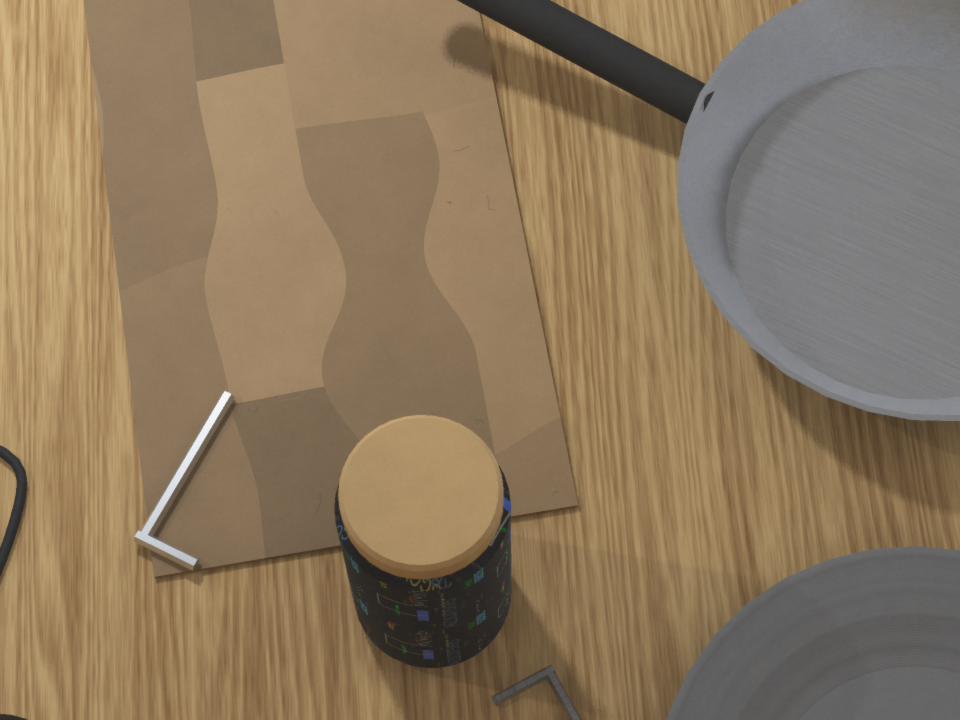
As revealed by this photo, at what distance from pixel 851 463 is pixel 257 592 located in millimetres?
291

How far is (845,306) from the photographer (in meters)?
1.126

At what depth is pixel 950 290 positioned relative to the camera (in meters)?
1.129

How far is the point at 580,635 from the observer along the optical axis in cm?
106.8

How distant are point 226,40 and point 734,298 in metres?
0.302

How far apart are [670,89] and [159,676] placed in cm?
37.7

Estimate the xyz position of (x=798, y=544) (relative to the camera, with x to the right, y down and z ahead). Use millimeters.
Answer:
(151, 88, 1084)

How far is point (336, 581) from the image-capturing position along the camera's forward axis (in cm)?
108.0

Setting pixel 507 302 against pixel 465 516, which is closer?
pixel 465 516

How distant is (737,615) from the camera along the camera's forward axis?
1.048 m

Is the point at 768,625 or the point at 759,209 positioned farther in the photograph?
the point at 759,209

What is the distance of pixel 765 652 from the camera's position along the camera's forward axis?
1.048 m

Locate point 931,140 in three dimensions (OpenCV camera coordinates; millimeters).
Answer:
(230, -112, 1161)

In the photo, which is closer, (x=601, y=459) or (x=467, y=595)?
(x=467, y=595)

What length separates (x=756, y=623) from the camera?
1049mm

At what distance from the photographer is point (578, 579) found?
3.539ft

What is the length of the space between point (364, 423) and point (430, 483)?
17.5 centimetres
